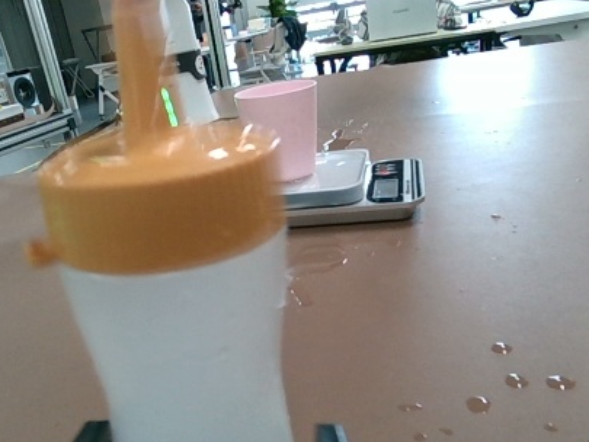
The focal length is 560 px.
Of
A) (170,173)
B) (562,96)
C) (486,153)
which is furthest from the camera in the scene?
(562,96)

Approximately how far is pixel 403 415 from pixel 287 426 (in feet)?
0.455

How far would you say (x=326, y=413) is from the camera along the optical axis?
0.907ft

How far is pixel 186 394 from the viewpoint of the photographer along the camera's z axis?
12.2 cm

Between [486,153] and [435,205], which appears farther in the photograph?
[486,153]

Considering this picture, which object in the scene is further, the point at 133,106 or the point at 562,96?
the point at 562,96

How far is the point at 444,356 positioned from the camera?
309 mm

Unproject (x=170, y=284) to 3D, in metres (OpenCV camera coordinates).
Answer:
(-0.025, 0.013, 0.110)

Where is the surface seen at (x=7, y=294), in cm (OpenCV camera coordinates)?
(-24.8, 6.4, 46.7)

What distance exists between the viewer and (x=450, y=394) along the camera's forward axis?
0.916 feet

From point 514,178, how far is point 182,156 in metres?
0.519

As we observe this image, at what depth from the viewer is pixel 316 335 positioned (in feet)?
1.133

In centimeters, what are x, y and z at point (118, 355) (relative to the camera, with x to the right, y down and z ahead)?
(-3.8, 2.9, 11.9)

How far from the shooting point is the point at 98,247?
0.106 m

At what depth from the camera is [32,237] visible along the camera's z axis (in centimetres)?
60.5

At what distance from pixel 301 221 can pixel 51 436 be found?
293 mm

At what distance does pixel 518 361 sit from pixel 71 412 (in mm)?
242

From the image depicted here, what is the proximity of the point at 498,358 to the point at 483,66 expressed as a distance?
1.175 meters

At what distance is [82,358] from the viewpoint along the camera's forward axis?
1.159ft

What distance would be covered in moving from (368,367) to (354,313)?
0.198ft

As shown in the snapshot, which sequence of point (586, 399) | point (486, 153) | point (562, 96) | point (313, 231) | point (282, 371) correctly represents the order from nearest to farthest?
point (586, 399), point (282, 371), point (313, 231), point (486, 153), point (562, 96)

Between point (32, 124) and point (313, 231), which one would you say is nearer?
point (313, 231)

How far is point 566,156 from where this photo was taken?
24.19 inches
